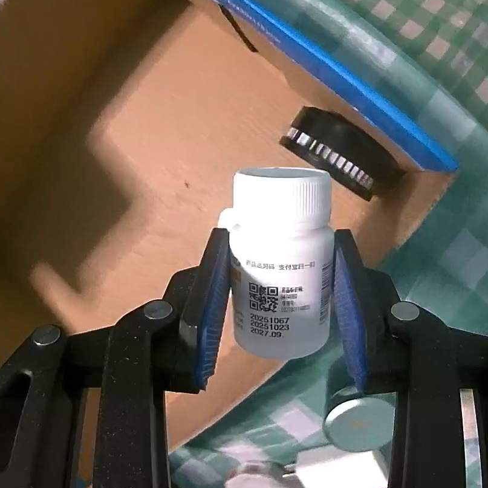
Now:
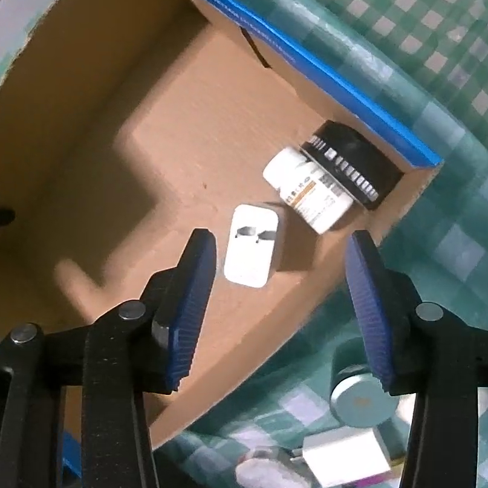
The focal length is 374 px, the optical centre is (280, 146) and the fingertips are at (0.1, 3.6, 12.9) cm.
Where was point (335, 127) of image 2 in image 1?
[320, 114]
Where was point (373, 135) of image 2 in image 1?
[371, 127]
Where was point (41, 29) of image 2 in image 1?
[2, 16]
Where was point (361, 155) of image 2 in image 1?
[348, 140]
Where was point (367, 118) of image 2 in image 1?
[366, 109]
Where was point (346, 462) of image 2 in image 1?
[342, 480]
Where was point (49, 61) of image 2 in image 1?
[16, 51]
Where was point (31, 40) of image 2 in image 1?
out of view
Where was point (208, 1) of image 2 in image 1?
out of view
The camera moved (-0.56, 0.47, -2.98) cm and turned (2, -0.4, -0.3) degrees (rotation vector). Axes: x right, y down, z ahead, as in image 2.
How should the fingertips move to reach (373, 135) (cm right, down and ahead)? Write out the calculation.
Match in image 1: (371, 127)
Lens distortion: too large to triangulate
Estimated depth ≈ 18.9 cm
Right of the camera = (x − centre x) × depth / focal length = (373 − 280) × 18.9 / 374 = 4.7 cm
Down from the camera = (y − centre y) × depth / focal length = (135 − 146) × 18.9 / 374 = -0.6 cm
From the fingertips = (right, down, depth) − fingertips = (4.7, -0.6, 18.9) − (0.1, 3.6, 12.9) = (4.6, -4.2, 6.0) cm
Between the fingers? no
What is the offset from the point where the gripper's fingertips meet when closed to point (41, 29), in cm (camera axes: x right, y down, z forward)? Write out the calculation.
Match in image 1: (2, 16)
Lens distortion: too large to triangulate
Estimated depth ≈ 19.6 cm
Right of the camera ≈ -15.4 cm
Down from the camera ≈ -7.5 cm
From the fingertips = (right, down, depth) − fingertips = (-15.4, -7.5, 19.6) − (0.1, 3.6, 12.9) = (-15.5, -11.1, 6.7) cm
Between the fingers? no
